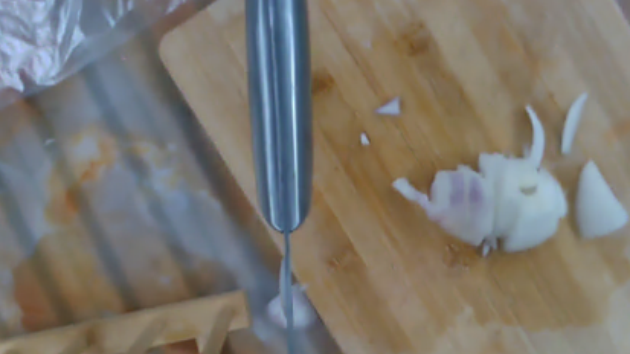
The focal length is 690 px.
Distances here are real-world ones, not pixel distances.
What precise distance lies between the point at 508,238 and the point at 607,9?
5.55 inches

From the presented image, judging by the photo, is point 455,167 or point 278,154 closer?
point 278,154

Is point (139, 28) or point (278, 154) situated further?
point (139, 28)

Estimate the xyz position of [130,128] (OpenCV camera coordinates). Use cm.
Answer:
(-11.2, -2.9, 41.9)

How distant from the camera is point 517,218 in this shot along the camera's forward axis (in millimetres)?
376

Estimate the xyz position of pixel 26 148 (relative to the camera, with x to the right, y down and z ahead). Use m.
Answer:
(-0.176, -0.017, 0.420)

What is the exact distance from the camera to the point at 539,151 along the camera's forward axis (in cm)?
39.8

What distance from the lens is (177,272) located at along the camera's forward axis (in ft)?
1.39

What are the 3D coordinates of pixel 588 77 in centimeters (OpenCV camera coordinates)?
(15.6, -5.7, 40.2)

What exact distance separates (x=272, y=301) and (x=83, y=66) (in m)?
0.18

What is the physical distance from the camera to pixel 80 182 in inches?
16.57

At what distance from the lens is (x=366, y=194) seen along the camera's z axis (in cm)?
40.4

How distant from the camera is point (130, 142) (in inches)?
16.52

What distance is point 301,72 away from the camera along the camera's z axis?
0.530ft

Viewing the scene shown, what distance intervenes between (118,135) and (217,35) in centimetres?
8.7

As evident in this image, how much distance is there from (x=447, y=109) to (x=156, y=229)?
0.19 m

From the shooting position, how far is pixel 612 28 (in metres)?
0.40

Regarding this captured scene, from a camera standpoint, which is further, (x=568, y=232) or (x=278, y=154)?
(x=568, y=232)

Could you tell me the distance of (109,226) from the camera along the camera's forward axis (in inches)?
16.62

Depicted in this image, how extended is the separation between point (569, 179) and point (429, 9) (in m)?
0.13

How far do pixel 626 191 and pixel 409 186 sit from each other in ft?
0.41
